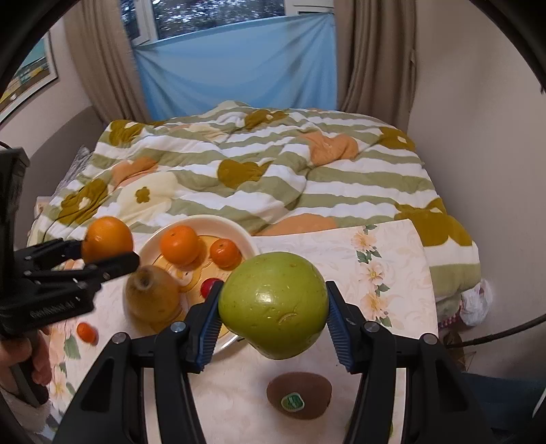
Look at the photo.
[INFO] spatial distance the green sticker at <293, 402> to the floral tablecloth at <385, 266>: 21 cm.
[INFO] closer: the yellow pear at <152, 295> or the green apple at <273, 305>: The green apple.
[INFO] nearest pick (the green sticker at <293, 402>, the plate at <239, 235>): The green sticker.
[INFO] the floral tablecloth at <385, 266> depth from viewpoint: 26 cm.
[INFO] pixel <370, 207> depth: 51 cm.
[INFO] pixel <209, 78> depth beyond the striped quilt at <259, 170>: 40 cm.
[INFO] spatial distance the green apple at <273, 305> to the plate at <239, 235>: 20 cm.
